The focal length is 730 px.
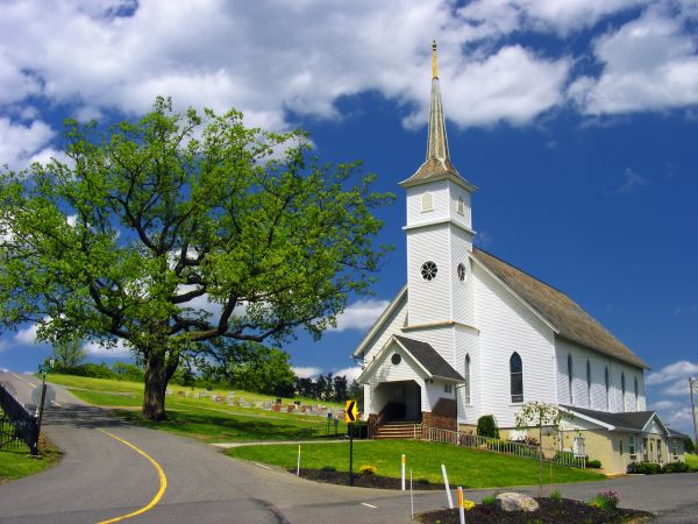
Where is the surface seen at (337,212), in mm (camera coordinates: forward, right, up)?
(38531, -584, 2614)

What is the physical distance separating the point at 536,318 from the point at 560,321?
2994 millimetres

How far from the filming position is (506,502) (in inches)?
604

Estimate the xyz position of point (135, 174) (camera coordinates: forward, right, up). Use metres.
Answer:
(36.03, -10.55, 4.34)

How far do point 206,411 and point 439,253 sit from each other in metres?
21.5

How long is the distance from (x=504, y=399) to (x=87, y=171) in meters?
24.9

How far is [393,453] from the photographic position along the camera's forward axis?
30.0m

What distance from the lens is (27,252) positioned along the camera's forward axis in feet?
113

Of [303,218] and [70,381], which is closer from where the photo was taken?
[303,218]

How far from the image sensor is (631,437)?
133 feet

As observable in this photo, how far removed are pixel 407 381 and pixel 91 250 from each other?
17.9 m

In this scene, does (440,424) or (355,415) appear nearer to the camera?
(355,415)

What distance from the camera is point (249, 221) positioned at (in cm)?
3653

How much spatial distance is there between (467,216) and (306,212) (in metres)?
11.6

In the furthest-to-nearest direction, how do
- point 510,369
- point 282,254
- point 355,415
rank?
point 510,369
point 282,254
point 355,415

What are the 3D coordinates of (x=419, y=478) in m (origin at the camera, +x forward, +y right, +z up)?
(23.98, 2.32, -7.10)

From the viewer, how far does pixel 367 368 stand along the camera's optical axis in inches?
1537

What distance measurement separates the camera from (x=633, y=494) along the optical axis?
2181cm

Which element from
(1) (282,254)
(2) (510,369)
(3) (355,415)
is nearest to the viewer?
(3) (355,415)

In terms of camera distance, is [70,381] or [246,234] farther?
[70,381]

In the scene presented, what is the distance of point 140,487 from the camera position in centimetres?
1792

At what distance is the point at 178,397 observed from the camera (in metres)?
66.0

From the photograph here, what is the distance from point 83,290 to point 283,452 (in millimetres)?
11679
